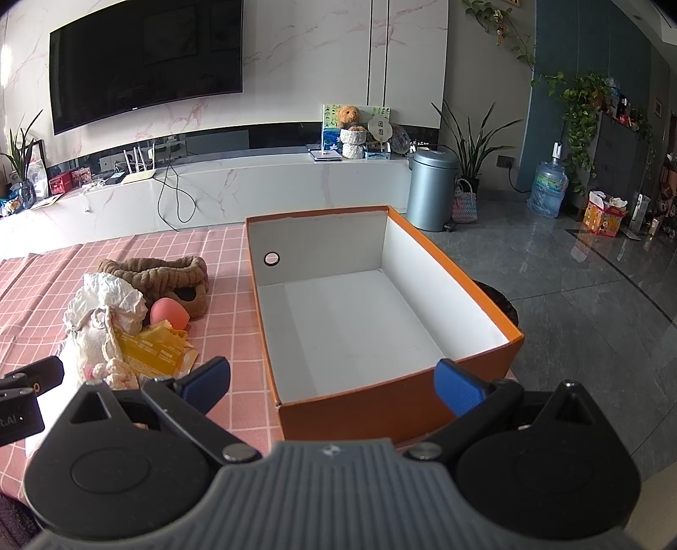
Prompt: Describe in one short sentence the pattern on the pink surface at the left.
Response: The pink surface has a grid of pale lines forming squares.

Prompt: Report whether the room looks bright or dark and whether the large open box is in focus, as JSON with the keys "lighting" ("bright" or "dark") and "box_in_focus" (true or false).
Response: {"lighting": "bright", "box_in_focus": true}

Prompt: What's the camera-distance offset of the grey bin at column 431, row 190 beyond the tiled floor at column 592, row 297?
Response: Around 0.48 m.

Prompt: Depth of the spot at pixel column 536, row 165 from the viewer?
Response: Around 2.42 m.

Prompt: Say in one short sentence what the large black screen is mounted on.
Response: The large black screen is mounted on the pale wall.

